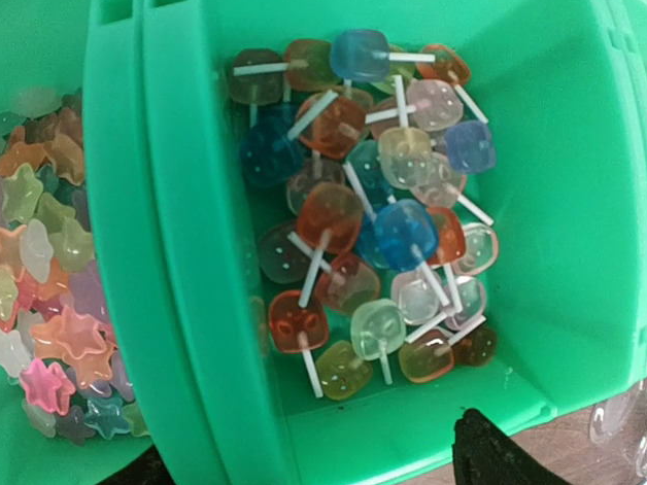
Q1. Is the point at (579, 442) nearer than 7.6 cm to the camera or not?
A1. No.

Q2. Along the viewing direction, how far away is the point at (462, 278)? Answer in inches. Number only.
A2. 5.4

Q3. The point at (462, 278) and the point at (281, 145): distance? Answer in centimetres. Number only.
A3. 9.0

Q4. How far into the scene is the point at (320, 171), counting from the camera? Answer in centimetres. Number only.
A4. 12.8

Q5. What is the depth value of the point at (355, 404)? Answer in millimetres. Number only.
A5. 137

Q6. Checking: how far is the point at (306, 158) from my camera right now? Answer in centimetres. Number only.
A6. 12.7

